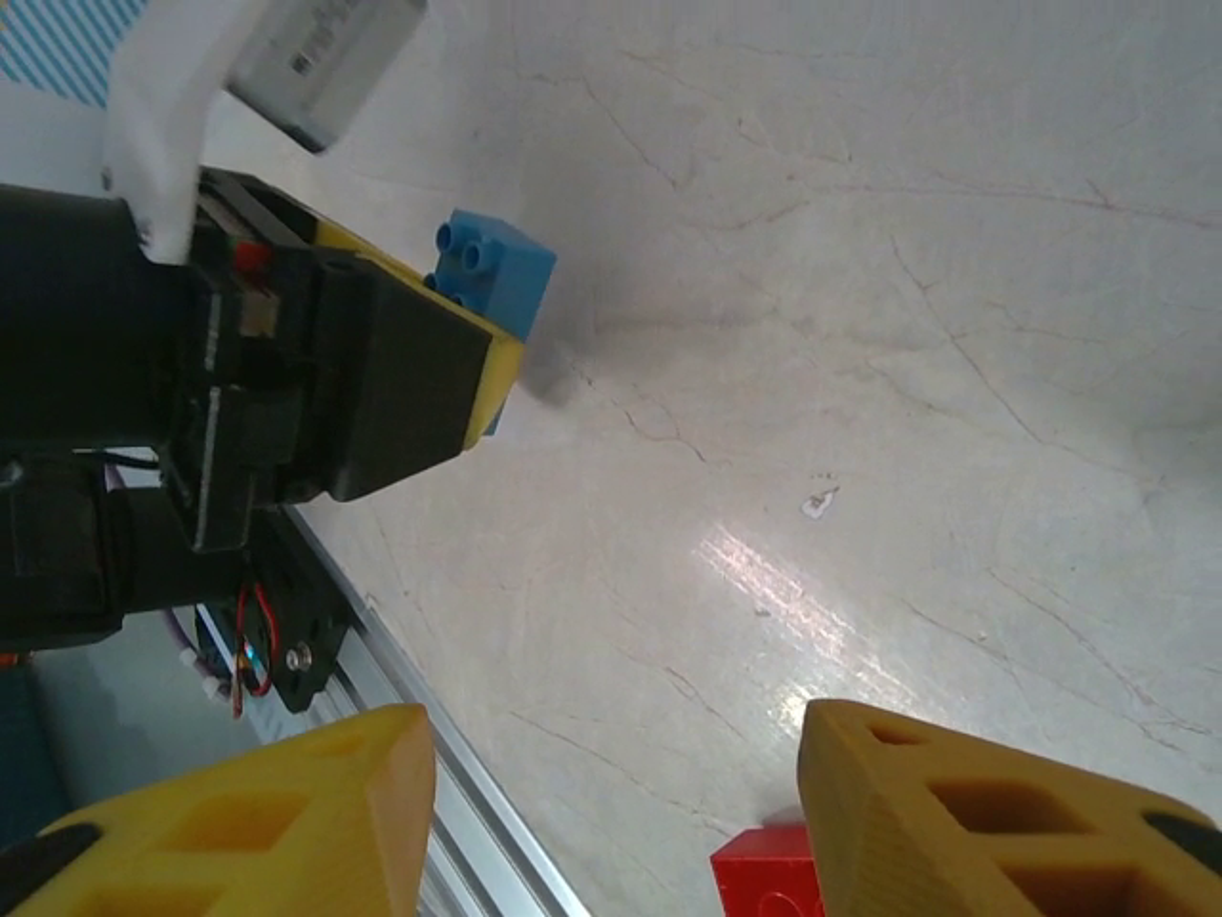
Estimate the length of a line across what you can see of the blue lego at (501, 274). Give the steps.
Physical span: about 3.9 cm
Endpoints: (436, 238), (542, 297)
Span in the image = sqrt((542 - 436)^2 + (297 - 238)^2) = 121 px
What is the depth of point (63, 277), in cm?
14.4
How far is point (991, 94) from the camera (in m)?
0.17
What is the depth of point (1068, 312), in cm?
16.2
